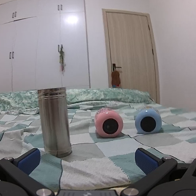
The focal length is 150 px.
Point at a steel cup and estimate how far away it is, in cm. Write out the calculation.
Pixel: (55, 122)
Edges: (41, 124), (68, 121)
Size in pixels = √((68 − 41)² + (124 − 121)²) = 27 px
Physical size ≈ 5.9 cm
Depth = focal length × physical size / size in pixels = 150 × 5.9 / 27 = 32.8 cm
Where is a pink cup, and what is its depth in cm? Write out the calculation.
Pixel: (108, 125)
Edges: (94, 122), (123, 122)
Size in pixels = 123 − 94 = 29 px
Physical size ≈ 8.2 cm
Depth = focal length × physical size / size in pixels = 150 × 8.2 / 29 = 42.4 cm
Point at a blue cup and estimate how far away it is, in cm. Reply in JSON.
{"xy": [148, 121], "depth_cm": 39.9}
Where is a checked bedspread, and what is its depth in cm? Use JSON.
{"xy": [108, 142], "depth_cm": 37.2}
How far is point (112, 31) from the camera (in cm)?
226.2
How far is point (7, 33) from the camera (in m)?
2.125
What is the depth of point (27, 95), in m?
1.281
